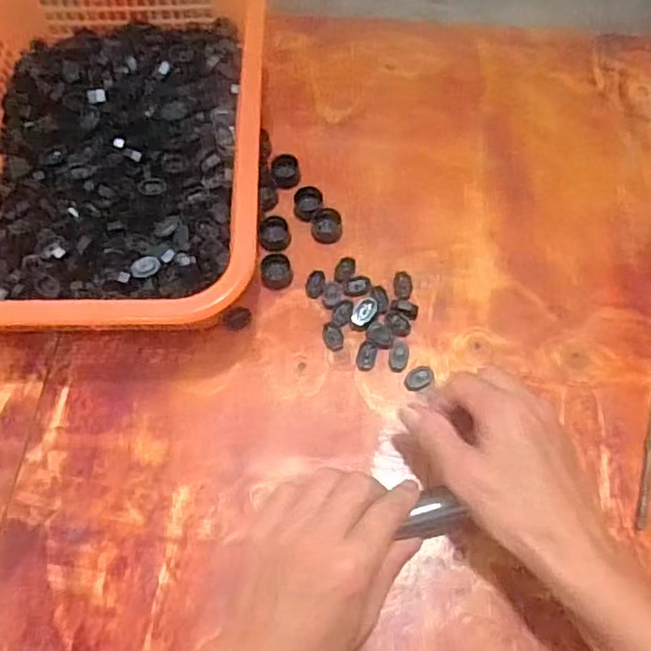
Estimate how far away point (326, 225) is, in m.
0.50
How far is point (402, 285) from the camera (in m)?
0.48
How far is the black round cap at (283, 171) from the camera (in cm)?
53.0
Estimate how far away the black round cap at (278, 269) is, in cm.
48.7
